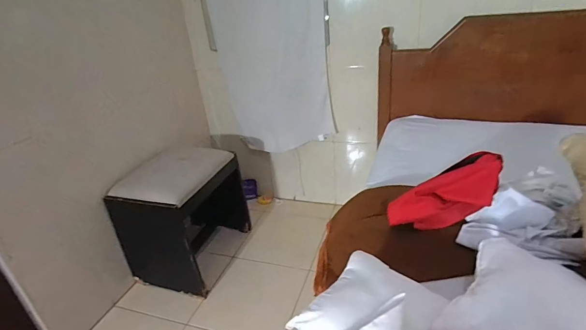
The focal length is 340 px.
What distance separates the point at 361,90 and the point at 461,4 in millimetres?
565

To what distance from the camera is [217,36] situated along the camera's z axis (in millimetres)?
1942

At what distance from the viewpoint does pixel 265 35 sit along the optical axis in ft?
5.91

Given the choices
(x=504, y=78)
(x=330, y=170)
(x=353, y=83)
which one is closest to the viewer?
(x=504, y=78)

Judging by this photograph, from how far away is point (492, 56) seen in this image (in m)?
1.41

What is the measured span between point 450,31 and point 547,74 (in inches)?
16.16

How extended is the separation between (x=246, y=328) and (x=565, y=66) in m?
1.68

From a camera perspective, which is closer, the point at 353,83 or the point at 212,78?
the point at 353,83

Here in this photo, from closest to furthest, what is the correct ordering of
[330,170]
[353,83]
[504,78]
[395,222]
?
1. [395,222]
2. [504,78]
3. [353,83]
4. [330,170]

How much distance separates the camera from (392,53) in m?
1.52

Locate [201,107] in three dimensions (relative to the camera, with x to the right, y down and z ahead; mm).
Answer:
(-557, -353, 2102)

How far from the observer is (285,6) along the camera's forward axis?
1.69 m

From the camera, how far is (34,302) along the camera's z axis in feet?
4.25

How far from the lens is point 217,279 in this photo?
161.7 centimetres

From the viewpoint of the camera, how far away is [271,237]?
6.283 ft

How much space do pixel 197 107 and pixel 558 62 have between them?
1778mm

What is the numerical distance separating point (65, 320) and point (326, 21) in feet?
5.59

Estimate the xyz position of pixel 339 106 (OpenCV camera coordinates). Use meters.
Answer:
(0.243, -0.306, 1.810)

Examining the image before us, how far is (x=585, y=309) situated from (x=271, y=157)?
171.9 centimetres

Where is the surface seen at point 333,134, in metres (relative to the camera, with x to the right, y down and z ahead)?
(0.220, -0.164, 1.873)

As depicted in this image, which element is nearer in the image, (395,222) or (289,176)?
(395,222)

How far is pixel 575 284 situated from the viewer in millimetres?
524
